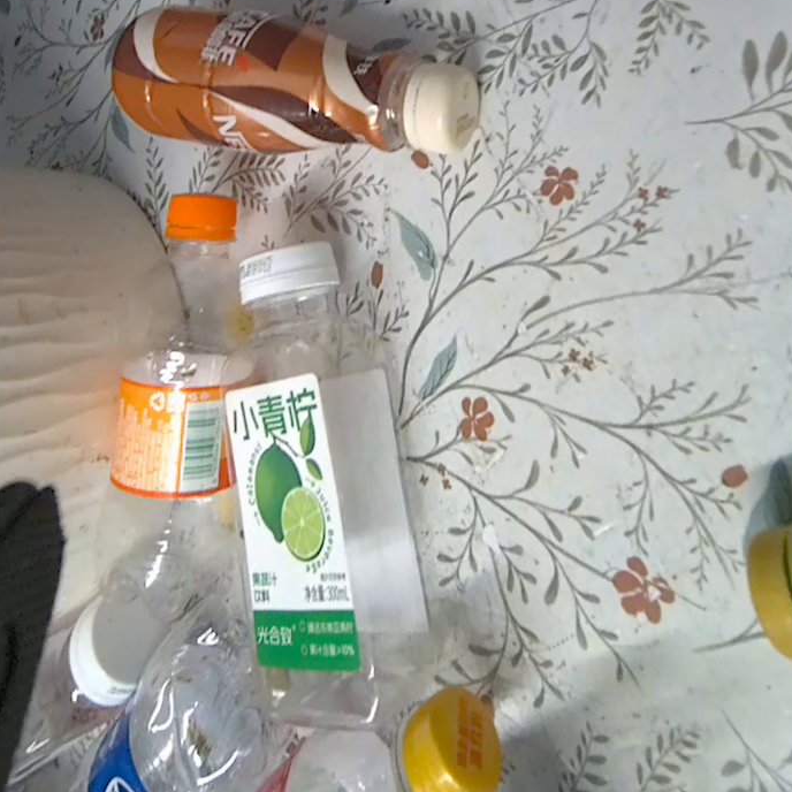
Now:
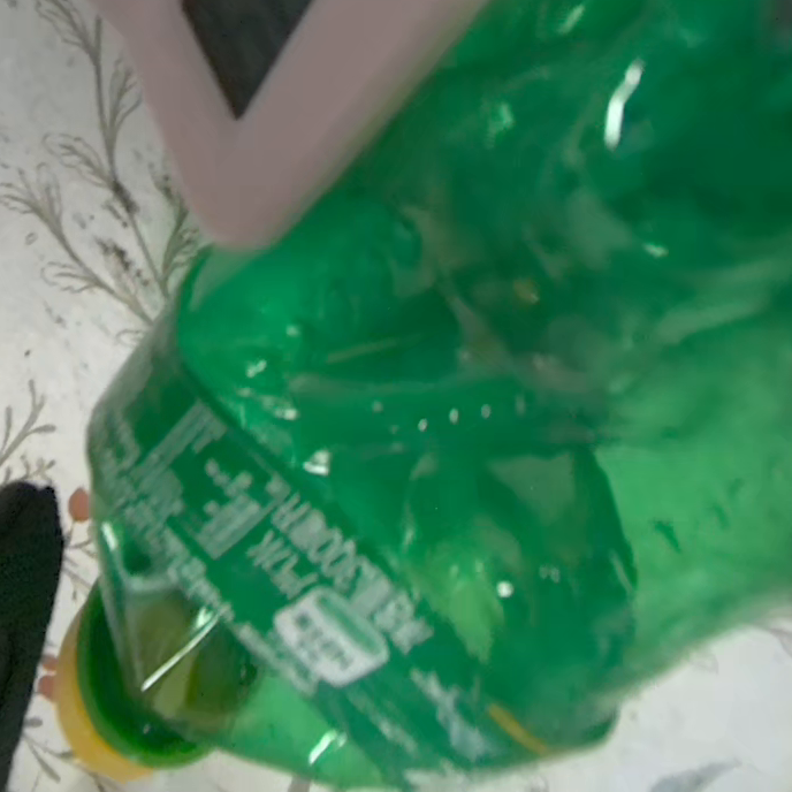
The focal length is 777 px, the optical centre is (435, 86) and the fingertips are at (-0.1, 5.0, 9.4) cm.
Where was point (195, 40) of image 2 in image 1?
out of view
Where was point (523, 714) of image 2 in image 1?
out of view
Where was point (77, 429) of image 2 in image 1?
[769, 430]
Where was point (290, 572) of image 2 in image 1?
out of view
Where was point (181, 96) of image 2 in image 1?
out of view
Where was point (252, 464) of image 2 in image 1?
out of view
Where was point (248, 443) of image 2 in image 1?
out of view
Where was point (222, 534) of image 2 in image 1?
out of view
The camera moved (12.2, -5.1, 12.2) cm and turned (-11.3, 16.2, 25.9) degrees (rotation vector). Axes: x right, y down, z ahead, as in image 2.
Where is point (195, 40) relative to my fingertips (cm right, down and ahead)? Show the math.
Same point in image 1: out of view, so can't triangulate
Estimated depth ~ 8.1 cm
Right of the camera = (x - centre x) * depth / focal length = (195 - 435) * 8.1 / 777 = -2.5 cm
Down from the camera = (y - centre y) * depth / focal length = (40 - 86) * 8.1 / 777 = -0.5 cm
Offset = (right, down, depth) - fingertips = (-2.5, -0.5, 8.1) - (-0.1, 5.0, 9.4) = (-2.4, -5.5, -1.3) cm
Between the fingers? no
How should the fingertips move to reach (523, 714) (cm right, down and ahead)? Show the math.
Same point in image 1: out of view, so can't triangulate
Estimated depth ~ 8.3 cm
Right of the camera ~ 0.9 cm
Down from the camera ~ 6.3 cm
Offset = (right, down, depth) - fingertips = (0.9, 6.3, 8.3) - (-0.1, 5.0, 9.4) = (1.0, 1.3, -1.1) cm
Between the fingers? yes
